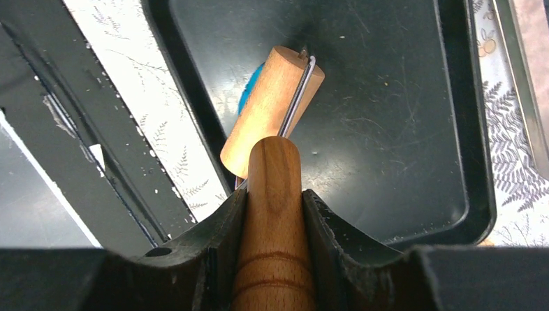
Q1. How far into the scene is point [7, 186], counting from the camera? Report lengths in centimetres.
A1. Roughly 33.0cm.

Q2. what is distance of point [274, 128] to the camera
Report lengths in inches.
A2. Roughly 8.2in.

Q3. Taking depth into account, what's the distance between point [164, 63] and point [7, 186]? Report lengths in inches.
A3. Roughly 9.1in.

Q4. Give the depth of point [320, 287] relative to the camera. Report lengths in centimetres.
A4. Roughly 9.5cm.

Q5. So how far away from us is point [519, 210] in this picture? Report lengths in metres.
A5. Roughly 0.312m.

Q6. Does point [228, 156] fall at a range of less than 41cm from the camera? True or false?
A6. True.

